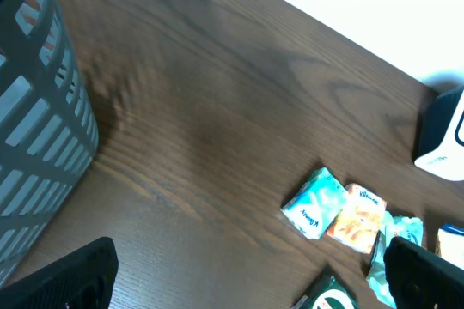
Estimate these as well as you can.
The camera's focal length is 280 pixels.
Input: Gripper needs to face the grey slatted basket at pixel [33, 121]. What's the shift across and up/down in inches?
Output: 4.7 to the left, then 0.8 up
Input: What's the depth to the grey slatted basket at pixel [33, 121] in inches?
Output: 6.1
